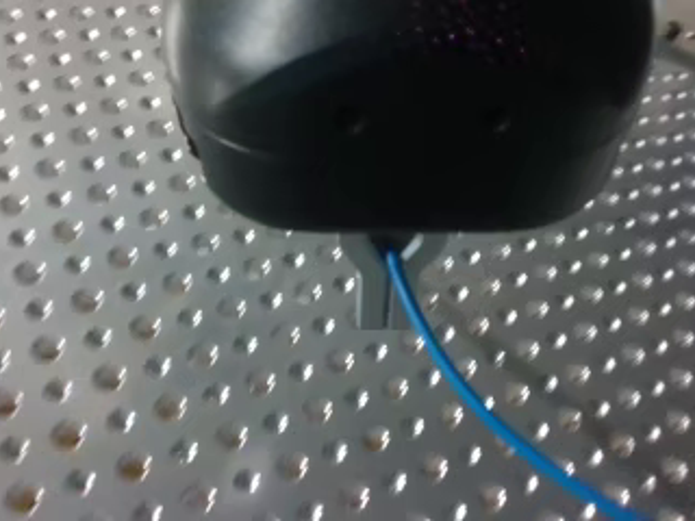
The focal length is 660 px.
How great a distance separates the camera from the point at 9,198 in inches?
8.73

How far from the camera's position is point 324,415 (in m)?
0.206

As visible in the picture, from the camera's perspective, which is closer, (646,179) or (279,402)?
(279,402)

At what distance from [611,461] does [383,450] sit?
8.1 cm

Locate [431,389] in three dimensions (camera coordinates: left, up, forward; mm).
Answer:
(-28, -44, 222)

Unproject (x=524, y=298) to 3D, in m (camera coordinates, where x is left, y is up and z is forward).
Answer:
(-0.068, -0.015, 0.256)

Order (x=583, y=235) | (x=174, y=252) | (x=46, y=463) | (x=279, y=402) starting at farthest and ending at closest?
1. (x=583, y=235)
2. (x=174, y=252)
3. (x=279, y=402)
4. (x=46, y=463)

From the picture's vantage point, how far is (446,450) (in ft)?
0.691

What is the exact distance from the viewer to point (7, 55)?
0.847 ft

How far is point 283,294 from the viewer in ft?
0.750

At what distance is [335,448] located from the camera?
0.201 m

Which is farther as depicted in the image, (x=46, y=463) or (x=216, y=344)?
(x=216, y=344)

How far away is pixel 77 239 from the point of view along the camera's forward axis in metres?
0.219

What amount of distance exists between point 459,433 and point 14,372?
13.8cm

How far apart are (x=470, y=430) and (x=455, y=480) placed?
0.061 ft

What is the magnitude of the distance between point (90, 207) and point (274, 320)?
0.248 feet

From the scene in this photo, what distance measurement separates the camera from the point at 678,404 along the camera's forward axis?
0.246 m
